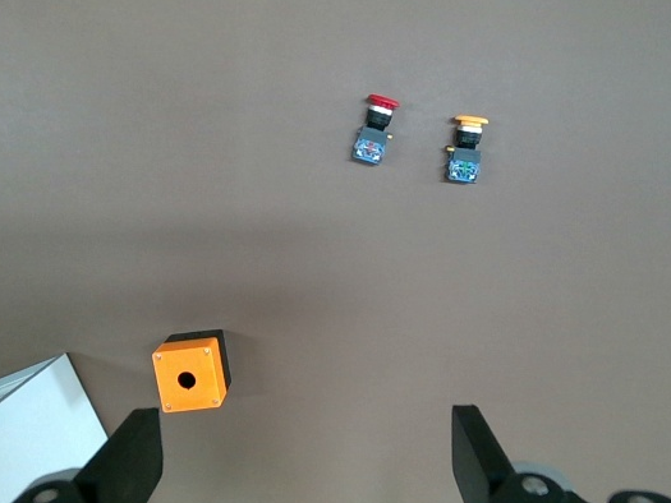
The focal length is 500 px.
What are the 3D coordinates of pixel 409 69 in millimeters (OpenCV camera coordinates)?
(88, -216, 578)

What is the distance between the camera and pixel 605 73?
1.886 ft

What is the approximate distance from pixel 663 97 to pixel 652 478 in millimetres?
506

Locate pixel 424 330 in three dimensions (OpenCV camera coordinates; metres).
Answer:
(0.115, 0.101, 0.641)

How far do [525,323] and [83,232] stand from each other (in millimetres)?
576

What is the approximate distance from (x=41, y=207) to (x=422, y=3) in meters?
0.528

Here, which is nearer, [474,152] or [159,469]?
[159,469]

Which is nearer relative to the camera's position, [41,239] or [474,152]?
[474,152]

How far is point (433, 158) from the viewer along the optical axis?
59.9 centimetres

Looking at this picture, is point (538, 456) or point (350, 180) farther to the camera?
point (538, 456)

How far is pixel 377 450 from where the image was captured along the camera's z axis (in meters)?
0.675

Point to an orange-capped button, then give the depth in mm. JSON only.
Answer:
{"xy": [467, 151], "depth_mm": 571}

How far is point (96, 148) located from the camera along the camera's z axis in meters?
0.603

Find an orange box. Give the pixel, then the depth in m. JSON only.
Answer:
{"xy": [189, 373], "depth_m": 0.602}

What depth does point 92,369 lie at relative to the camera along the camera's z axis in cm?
65.8

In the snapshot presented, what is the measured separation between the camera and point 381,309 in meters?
0.636

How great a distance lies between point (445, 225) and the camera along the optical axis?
2.015 feet

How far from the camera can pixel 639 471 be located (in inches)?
26.58

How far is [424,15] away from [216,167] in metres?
0.307
